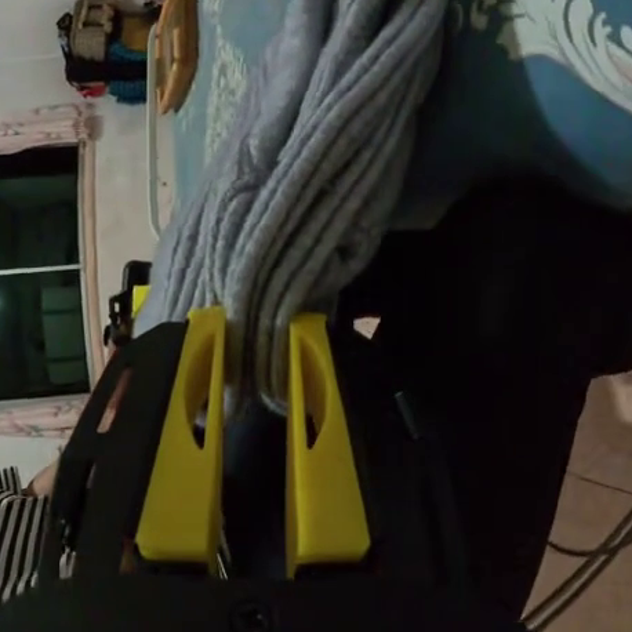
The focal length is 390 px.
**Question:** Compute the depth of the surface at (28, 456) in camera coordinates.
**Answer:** Relative to the camera, the surface at (28, 456) sits at a depth of 8.2 ft.

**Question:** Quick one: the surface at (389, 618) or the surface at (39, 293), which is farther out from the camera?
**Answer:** Comparing how far the surface at (39, 293) and the surface at (389, 618) are from the camera, the farther is the surface at (39, 293).

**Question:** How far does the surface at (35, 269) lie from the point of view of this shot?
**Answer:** The camera sees the surface at (35, 269) at a depth of 9.3 ft.

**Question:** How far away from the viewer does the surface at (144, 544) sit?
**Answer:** The image puts the surface at (144, 544) at a depth of 0.2 ft.

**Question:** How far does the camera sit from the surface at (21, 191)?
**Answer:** In this image, the depth of the surface at (21, 191) is roughly 8.9 ft.

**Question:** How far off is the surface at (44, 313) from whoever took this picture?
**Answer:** The estimated depth of the surface at (44, 313) from the camera is 9.4 ft.

